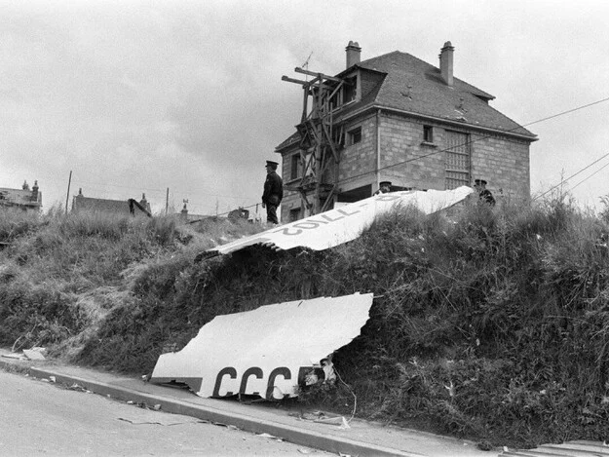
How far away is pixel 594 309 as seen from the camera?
653 cm

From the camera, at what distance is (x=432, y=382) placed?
23.8 ft

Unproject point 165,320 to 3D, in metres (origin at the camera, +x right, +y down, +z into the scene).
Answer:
(-2.71, 1.78, 11.85)

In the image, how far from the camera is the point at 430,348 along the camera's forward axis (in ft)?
25.5

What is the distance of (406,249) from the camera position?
28.9 ft

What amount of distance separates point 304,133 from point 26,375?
1058 inches

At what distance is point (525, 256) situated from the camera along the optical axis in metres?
7.59

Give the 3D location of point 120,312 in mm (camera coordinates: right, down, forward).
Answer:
(-3897, 1772, 12850)

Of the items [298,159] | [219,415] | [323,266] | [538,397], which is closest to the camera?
[538,397]

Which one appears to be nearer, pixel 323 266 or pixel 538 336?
pixel 538 336

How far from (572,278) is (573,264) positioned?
153 mm

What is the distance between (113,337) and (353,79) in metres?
25.6

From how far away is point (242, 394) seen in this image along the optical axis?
867 cm

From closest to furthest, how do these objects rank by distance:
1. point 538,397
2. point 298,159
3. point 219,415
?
point 538,397 → point 219,415 → point 298,159

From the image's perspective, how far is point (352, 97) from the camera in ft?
113

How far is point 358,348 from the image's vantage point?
28.0 feet

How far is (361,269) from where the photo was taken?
916 cm

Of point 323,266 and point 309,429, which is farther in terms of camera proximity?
point 323,266

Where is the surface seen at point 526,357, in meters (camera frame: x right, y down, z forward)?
(2.48, 1.44, 6.87)

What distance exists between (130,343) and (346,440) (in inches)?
256

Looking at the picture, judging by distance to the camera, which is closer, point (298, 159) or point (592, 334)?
point (592, 334)

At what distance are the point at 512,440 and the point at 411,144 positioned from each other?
26.5m

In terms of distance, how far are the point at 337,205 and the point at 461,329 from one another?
22.9ft
